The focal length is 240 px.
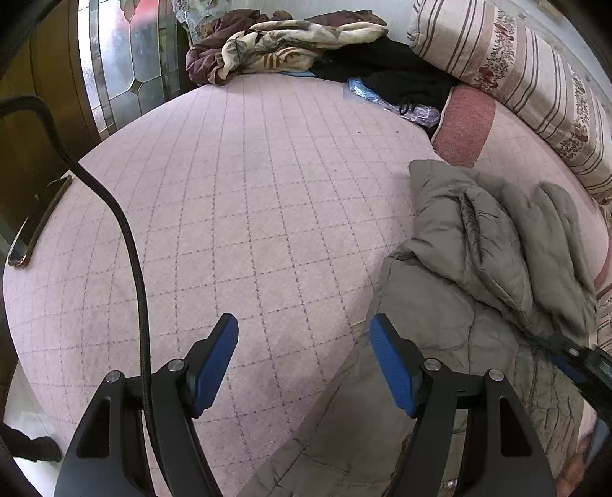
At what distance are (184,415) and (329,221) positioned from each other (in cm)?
21.4

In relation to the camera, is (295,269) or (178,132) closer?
(295,269)

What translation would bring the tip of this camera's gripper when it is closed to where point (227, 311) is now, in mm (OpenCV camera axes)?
(-59, 7, 38)

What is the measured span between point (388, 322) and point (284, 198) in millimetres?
180

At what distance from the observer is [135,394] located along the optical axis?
5.5 centimetres

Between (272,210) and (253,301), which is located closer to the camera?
(253,301)

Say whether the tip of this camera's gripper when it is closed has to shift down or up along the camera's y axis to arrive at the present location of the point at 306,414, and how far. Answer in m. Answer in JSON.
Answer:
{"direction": "down", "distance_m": 0.074}

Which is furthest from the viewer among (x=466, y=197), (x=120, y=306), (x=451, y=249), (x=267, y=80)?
(x=267, y=80)

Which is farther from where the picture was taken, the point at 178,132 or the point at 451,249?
the point at 178,132

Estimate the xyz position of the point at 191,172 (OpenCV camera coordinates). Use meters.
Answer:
(-0.135, -0.099, 0.244)

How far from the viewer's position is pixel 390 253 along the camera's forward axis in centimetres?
21.5

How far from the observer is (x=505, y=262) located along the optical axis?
0.533 feet

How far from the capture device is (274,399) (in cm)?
13.9

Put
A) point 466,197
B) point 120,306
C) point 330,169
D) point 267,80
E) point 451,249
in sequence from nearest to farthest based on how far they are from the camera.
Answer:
point 120,306 → point 451,249 → point 466,197 → point 330,169 → point 267,80

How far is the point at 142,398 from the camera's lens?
0.055m

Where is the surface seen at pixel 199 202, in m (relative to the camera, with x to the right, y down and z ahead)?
(-0.109, -0.055, 0.221)

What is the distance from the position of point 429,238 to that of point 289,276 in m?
0.135

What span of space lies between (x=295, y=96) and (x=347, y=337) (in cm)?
44.4

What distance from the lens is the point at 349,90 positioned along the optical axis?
1.489 feet

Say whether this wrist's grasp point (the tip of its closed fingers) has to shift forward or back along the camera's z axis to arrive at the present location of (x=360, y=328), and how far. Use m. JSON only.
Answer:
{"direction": "forward", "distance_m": 0.052}

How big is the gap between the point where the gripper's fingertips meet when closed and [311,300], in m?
0.057

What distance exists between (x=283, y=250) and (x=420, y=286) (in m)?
0.122

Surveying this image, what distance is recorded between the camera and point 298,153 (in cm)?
29.3

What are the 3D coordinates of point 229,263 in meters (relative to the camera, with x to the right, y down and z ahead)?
(-0.064, 0.007, 0.191)

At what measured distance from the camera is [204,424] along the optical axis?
0.118 meters

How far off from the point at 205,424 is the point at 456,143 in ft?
2.039

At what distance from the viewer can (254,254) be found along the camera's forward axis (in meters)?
0.201
